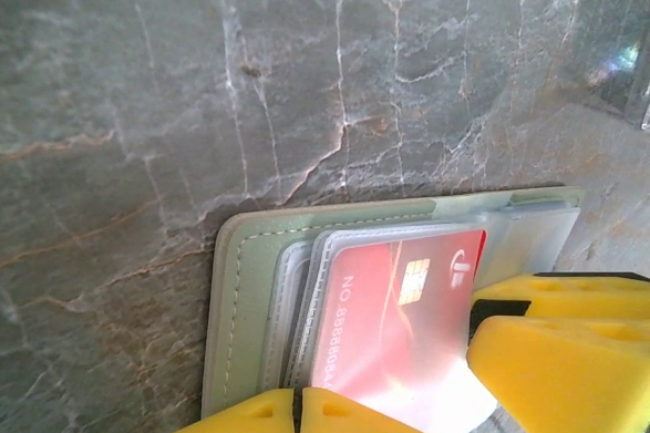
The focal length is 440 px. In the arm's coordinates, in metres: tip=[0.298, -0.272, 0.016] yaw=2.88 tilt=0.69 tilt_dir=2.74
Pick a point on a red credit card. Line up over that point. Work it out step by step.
Red credit card: pixel (384, 316)
Spot straight below the gripper: (272, 387)
Gap right in the picture ≈ 0.025 m
Gap up in the picture ≈ 0.013 m
Picture right, in the arm's axes = (cos(yaw), sin(yaw)) = (cos(2.88), sin(2.88)) = (-0.966, 0.259)
Picture up, in the arm's axes = (-sin(yaw), cos(yaw)) = (-0.259, -0.966)
Move = gap right × picture right + gap up × picture up = 0.025 × (-0.966, 0.259) + 0.013 × (-0.259, -0.966) = (-0.028, -0.006) m
New position = tip + move = (0.298, -0.272) + (-0.028, -0.006) = (0.270, -0.278) m
Length of the move = √((-0.028)² + (-0.006)²) = 0.029 m
Already lined up (within 0.02 m)? 0.029 ≥ 0.02, so no
